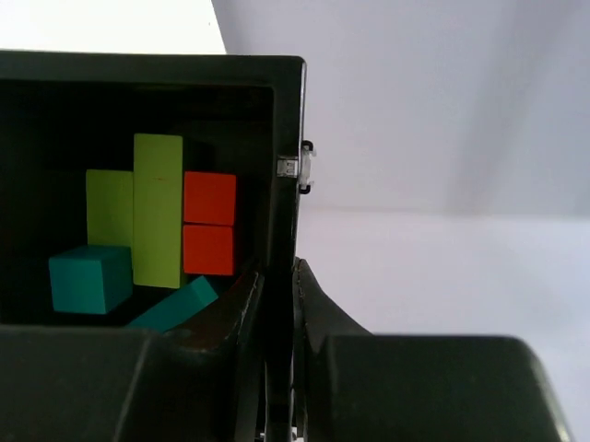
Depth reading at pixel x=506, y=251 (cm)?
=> Around 60.4 cm
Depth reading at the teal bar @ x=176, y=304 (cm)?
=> Around 17.9 cm
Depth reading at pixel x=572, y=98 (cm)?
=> Around 43.5 cm
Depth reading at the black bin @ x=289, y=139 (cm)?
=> Around 11.6 cm
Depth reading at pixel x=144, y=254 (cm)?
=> Around 17.3 cm
